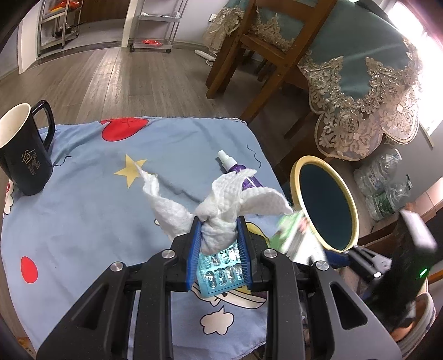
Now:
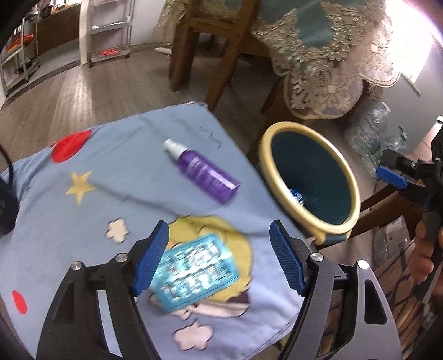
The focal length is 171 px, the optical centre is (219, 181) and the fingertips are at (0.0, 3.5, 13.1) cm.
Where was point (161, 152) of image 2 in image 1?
[212, 158]
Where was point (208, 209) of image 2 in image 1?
[247, 217]
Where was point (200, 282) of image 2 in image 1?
[234, 275]
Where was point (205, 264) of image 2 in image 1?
[240, 260]
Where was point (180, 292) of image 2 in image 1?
[217, 281]
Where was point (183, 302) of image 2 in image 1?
[217, 290]
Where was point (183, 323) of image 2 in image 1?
[212, 309]
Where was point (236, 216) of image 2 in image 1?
[267, 226]
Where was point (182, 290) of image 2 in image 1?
[219, 279]
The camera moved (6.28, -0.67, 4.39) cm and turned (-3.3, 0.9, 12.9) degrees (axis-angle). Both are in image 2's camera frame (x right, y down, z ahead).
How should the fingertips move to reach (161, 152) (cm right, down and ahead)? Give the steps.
Match in image 1: (212, 158)
Lens distortion: too large to triangulate
Depth ≈ 24.6 cm
Right of the camera ≈ -8.9 cm
Down from the camera ≈ -4.5 cm
From the fingertips = (right, down, depth) - fingertips = (-8.9, -4.5, 24.6) - (0.0, 3.5, 13.1) = (-8.9, -8.0, 11.5) cm
Between the fingers? no
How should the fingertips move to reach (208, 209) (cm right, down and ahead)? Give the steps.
Match in image 1: (247, 217)
Lens distortion: small
Without the rotation = (247, 217) rotated by (3.3, -0.9, -12.9) degrees = (250, 200)
Parallax in x = 250 - 208 = 42 px
Pixels from centre = 250 - 219 = 31 px
Depth = (focal length × move right - pixels from centre × move ahead) / parallax = (171 × 6.28 - 31 × 4.39) / 42 = (1073.88 - 136.09) / 42 = 937.79 / 42 = 22.3 cm
Right of the camera = (x - centre x) × depth / focal length = (208 - 219) × 22.3 / 171 = -1.4 cm
Down from the camera = (y - centre y) × depth / focal length = (209 - 181) × 22.3 / 171 = 3.7 cm
From the fingertips = (right, down, depth) - fingertips = (-1.4, 3.7, 22.3) - (0.0, 3.5, 13.1) = (-1.4, 0.2, 9.2) cm
Between the fingers? no
